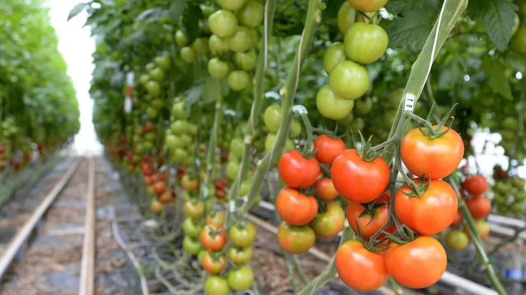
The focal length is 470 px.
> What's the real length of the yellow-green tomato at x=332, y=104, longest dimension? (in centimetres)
5.8
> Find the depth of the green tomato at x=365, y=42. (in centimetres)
66.1
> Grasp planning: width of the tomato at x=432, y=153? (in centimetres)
6.7
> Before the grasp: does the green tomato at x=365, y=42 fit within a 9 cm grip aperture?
Yep.
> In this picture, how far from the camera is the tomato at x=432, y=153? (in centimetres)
48.9
